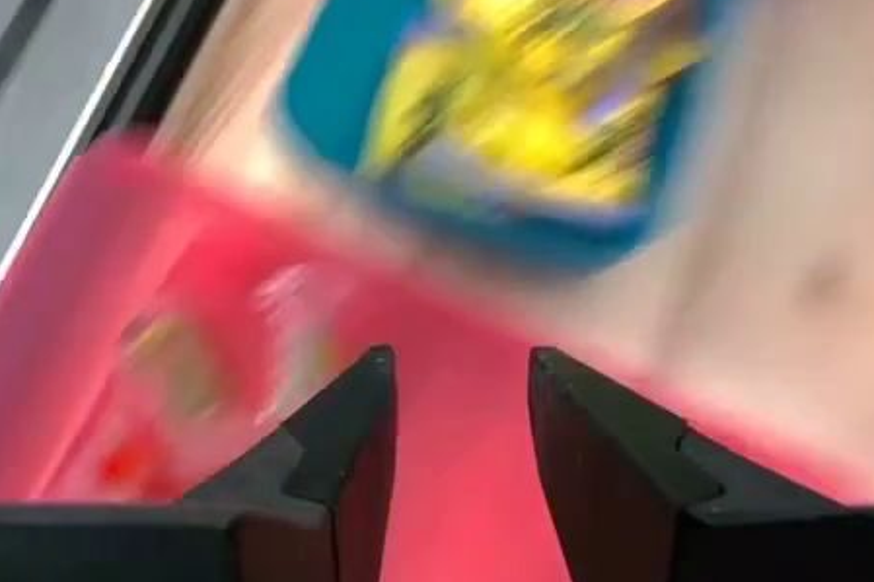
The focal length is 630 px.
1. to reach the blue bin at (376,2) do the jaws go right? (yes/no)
no
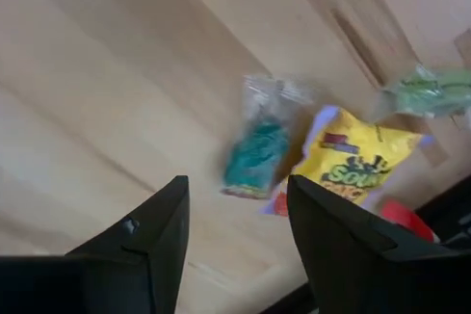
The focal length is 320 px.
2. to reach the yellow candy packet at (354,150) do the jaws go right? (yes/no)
yes
